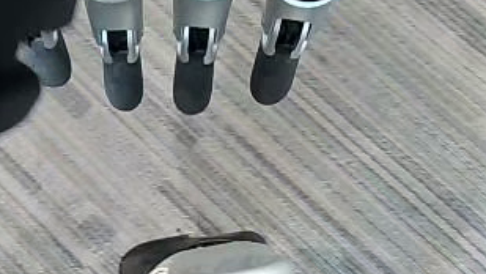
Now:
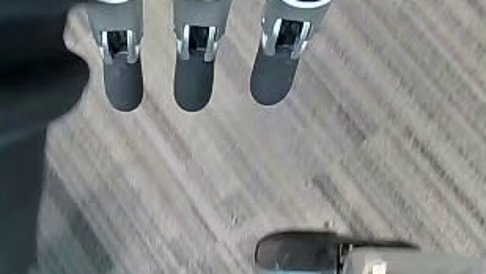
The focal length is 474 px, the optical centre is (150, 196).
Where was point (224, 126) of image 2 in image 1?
[66, 154]
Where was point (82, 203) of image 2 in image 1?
out of view
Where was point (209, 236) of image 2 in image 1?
[74, 264]
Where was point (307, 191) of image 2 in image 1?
[155, 201]
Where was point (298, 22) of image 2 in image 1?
on the gripper
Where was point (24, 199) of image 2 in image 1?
on the gripper
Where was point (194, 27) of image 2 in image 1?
on the gripper
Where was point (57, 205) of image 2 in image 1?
out of view
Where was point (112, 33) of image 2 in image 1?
on the gripper
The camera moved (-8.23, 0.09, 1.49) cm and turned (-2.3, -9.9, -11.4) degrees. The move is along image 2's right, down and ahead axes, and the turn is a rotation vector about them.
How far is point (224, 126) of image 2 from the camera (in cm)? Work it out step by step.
In image 1: (66, 154)
Lens distortion: small
Corrected for the turn = (66, 154) rotated by (2.3, 9.9, 11.4) degrees = (160, 128)
Parallax in x = 160 - 224 = -64 px
Pixels from centre = 160 - 150 = 10 px
Depth = (focal length * move right - pixels from centre * move ahead) / parallax = (474 * (-8.23) - 10 * 1.49) / (-64) = (-3901.02 - 14.9) / (-64) = -3915.92 / (-64) = 61.2 cm
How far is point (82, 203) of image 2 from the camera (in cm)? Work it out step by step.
In image 1: out of view, so can't triangulate
Estimated depth ≈ 66.4 cm
